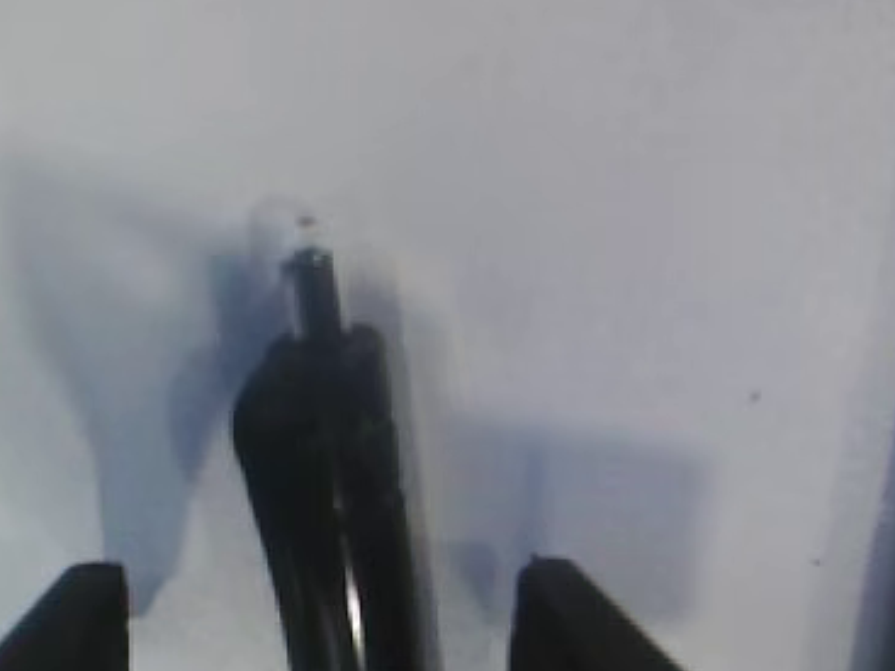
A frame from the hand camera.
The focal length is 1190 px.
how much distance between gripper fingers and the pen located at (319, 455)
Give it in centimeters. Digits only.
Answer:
2.1
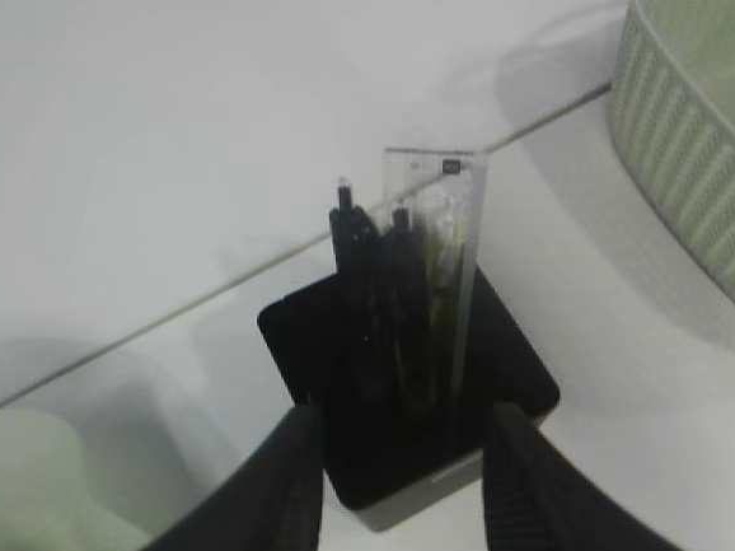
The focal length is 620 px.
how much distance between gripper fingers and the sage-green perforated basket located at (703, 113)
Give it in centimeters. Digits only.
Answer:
20.6
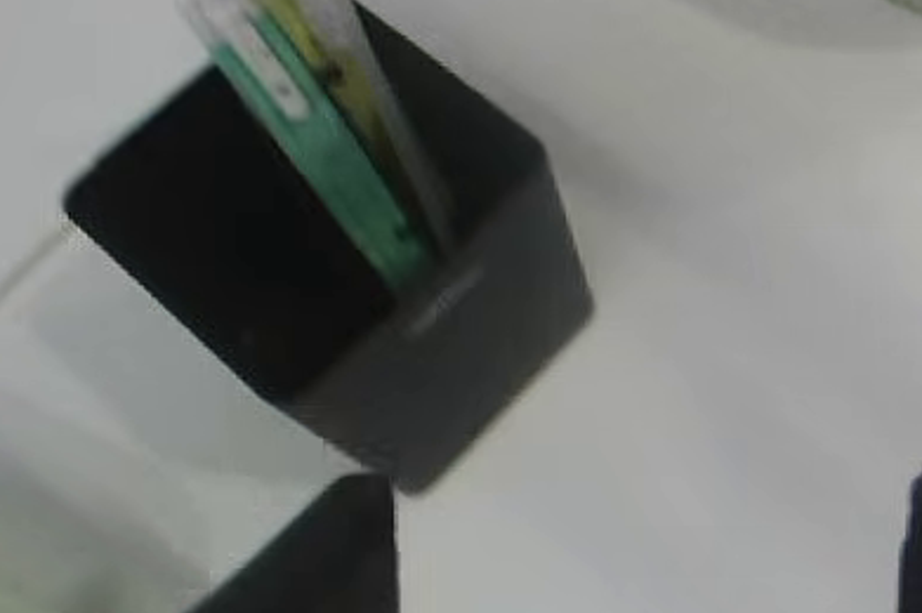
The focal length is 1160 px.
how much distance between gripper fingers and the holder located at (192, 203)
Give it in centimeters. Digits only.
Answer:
17.3
